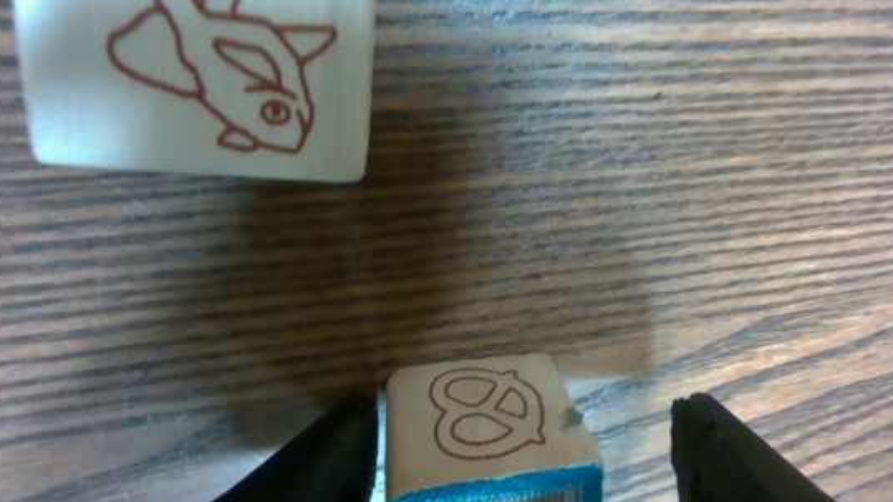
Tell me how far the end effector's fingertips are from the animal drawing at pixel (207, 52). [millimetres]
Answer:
74
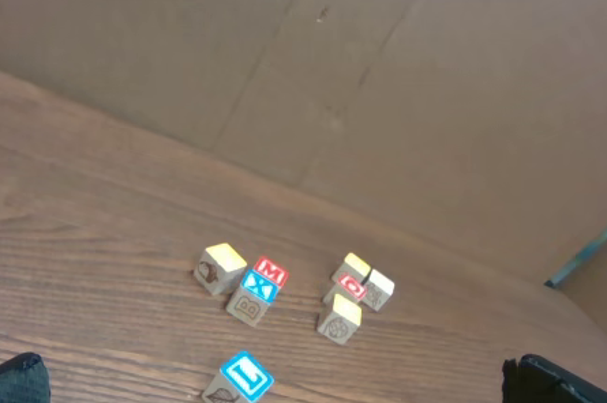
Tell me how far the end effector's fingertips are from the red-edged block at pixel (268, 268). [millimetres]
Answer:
308
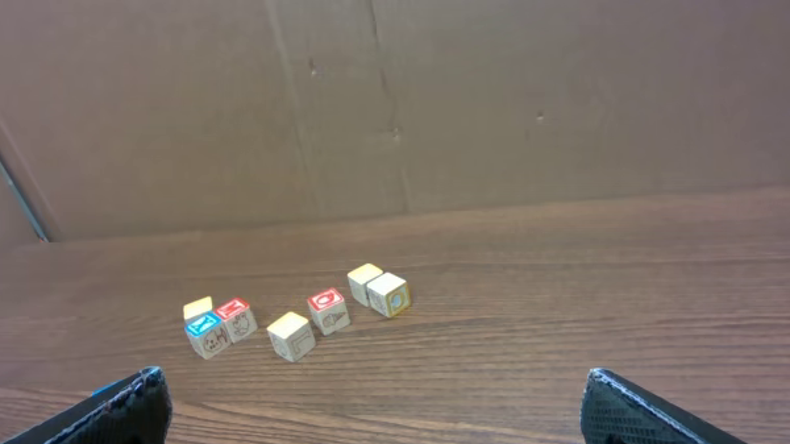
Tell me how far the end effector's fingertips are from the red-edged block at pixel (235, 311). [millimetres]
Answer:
377
